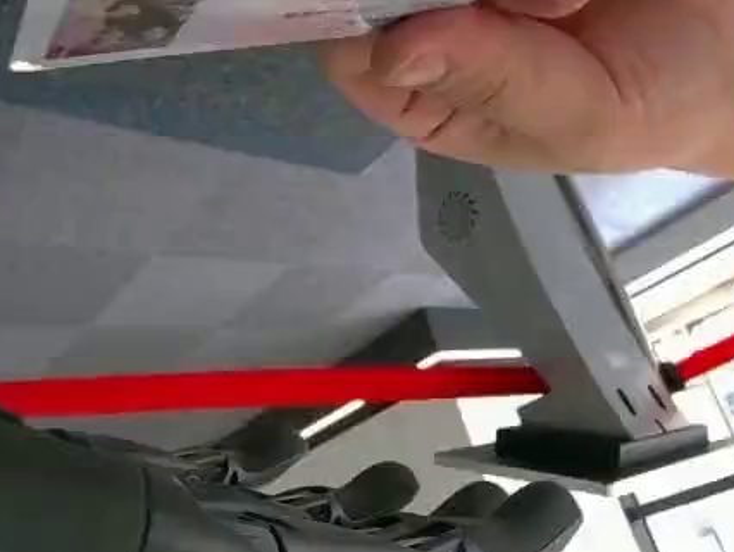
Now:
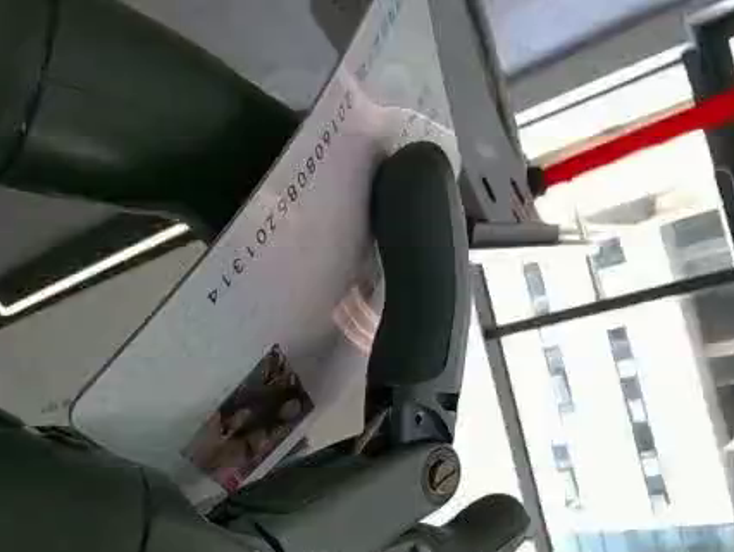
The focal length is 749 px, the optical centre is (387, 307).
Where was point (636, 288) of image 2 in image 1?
out of view
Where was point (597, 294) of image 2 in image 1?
out of view
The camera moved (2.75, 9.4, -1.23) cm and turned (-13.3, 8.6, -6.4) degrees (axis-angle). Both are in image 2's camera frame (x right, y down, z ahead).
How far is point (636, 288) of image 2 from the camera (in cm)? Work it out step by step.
Match in image 1: out of view, so can't triangulate
Depth by eye ≈ 340.5 cm
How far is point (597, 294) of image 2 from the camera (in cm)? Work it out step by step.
Match in image 1: out of view, so can't triangulate
Depth by eye ≈ 350.9 cm
